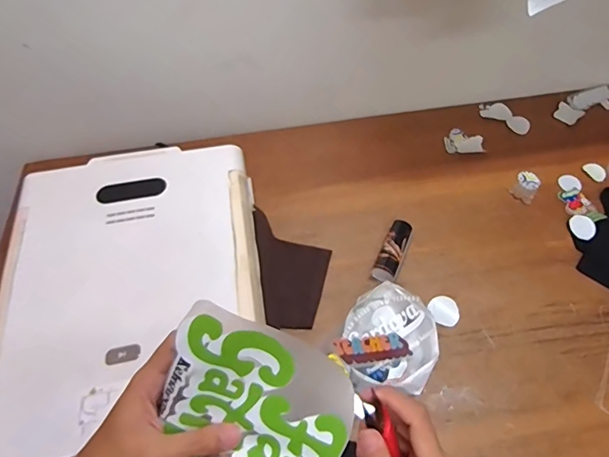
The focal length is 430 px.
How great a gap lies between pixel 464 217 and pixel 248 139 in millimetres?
560

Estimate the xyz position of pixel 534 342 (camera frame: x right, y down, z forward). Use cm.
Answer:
(44.9, 22.1, 82.2)

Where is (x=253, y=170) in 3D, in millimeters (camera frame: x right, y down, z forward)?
(-118, -140, 1044)

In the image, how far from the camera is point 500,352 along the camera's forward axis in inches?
32.26

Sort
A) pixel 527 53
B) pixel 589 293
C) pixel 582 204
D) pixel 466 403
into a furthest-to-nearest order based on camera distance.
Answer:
pixel 527 53
pixel 582 204
pixel 589 293
pixel 466 403

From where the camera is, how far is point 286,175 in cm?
104.9

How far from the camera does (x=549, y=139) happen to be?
3.577ft

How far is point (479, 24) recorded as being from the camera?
995 mm

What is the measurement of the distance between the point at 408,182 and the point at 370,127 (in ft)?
0.666

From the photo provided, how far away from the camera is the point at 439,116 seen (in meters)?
1.141

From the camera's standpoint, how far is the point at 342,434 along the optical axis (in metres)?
0.319

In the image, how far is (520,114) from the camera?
1137 mm

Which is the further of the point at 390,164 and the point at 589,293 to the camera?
the point at 390,164

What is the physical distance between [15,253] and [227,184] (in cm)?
37.2

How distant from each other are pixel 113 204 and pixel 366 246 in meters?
0.504

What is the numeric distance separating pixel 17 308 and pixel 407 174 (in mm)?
812

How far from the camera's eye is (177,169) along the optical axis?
2.796 ft

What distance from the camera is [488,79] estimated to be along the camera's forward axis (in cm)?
111.1

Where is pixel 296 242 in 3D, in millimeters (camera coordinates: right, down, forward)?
(-14, 28, 965)

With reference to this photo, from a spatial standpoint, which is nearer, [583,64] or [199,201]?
[199,201]

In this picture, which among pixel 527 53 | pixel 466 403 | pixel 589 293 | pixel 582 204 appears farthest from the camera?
pixel 527 53

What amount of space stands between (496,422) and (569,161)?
682 mm

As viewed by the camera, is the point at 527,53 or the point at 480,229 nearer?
the point at 480,229
